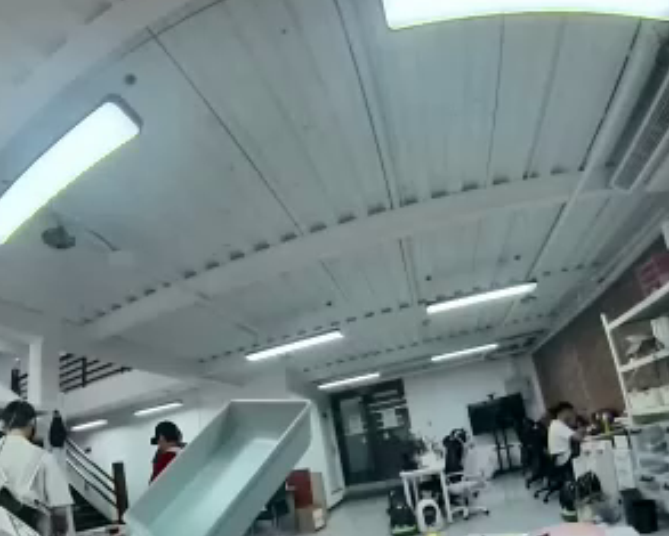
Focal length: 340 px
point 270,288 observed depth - 142.0 in
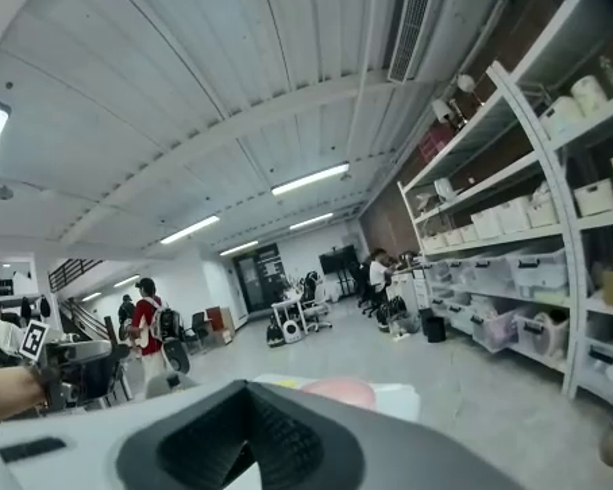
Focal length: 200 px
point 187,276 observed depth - 178.2 in
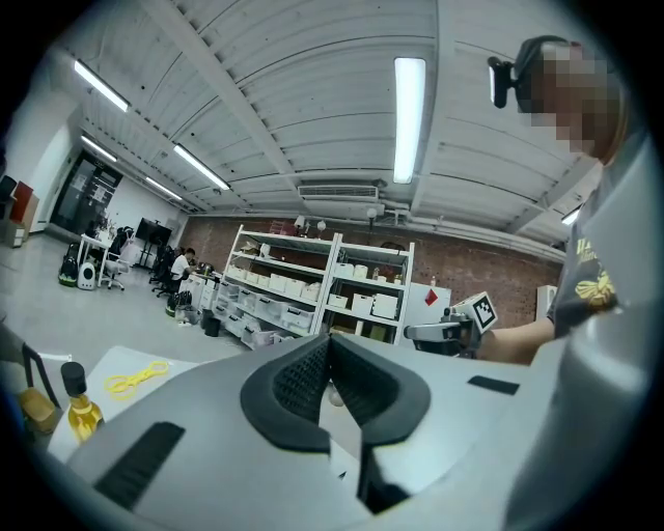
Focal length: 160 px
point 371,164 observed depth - 74.7 in
